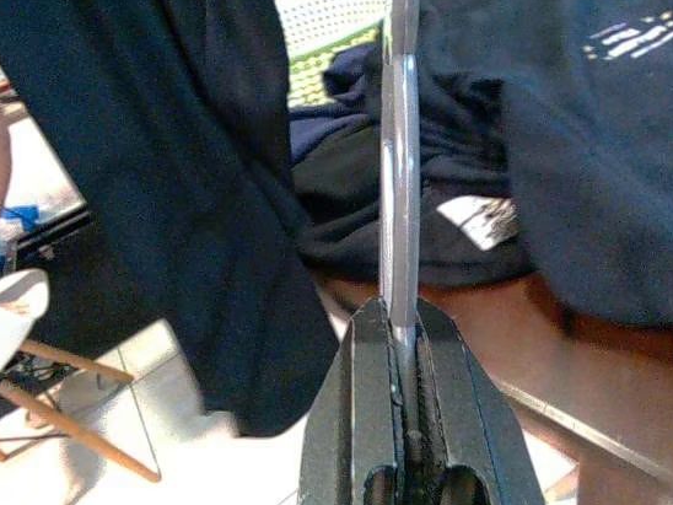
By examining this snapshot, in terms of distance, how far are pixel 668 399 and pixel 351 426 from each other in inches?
7.84

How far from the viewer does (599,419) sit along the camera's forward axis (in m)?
0.212

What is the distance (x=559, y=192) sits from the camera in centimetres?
23.0

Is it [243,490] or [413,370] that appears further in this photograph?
[243,490]

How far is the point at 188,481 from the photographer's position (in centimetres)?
110.7

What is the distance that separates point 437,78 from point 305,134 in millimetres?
126

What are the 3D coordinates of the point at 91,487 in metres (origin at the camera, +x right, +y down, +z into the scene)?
(-0.582, 0.558, 1.200)

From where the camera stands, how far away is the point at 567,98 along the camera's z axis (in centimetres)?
26.2

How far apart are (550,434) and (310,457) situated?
19.2 cm

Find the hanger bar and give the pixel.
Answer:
(400, 140)

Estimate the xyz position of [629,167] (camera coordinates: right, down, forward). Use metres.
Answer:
(0.139, -0.040, 0.229)

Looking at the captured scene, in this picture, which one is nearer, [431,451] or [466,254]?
[431,451]

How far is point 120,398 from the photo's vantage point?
138.0cm

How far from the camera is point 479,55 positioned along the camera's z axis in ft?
1.041

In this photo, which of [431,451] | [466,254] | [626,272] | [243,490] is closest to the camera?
[431,451]

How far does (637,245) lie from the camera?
0.680 feet

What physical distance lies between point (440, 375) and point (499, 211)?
0.203 meters

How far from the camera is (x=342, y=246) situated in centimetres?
30.3
